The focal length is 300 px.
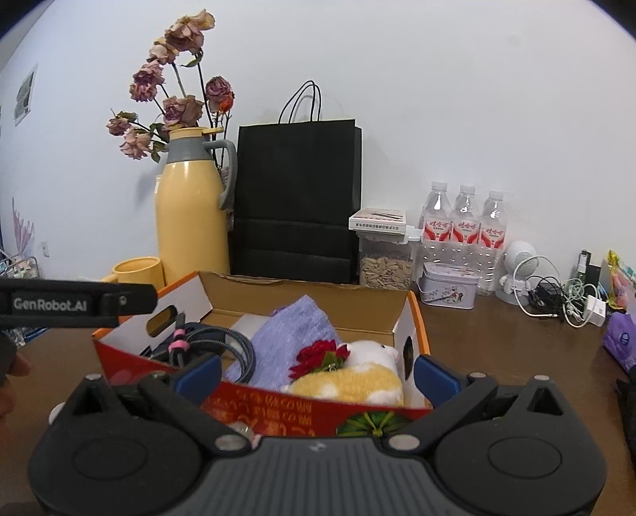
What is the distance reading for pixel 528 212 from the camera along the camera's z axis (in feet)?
1.725

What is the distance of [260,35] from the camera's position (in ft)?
1.736

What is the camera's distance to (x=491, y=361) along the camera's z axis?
0.351 m

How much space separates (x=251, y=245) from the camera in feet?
2.001

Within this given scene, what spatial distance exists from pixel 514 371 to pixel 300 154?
51.3cm

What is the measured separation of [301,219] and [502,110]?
511mm

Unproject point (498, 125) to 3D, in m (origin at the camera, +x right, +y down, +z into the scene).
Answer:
(0.387, -0.347, 0.481)

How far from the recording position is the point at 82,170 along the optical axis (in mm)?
824

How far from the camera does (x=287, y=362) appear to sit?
0.300 meters

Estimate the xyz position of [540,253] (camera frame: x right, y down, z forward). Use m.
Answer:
(0.517, -0.075, 0.545)

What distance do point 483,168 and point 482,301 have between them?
11.22 inches

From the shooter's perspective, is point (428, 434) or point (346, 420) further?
point (346, 420)

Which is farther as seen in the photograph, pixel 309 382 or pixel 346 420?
pixel 309 382

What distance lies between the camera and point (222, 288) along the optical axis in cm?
44.5

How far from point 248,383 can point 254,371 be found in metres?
0.014

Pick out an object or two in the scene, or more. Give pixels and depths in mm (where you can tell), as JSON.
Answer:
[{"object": "brown table", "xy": [496, 337], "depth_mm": 407}, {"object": "orange-edged box", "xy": [403, 334]}, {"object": "yellow-white plush", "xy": [358, 377], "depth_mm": 236}, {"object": "lilac pouch", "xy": [293, 333], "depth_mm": 324}]

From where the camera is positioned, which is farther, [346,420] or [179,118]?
[179,118]

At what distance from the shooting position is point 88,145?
0.780m
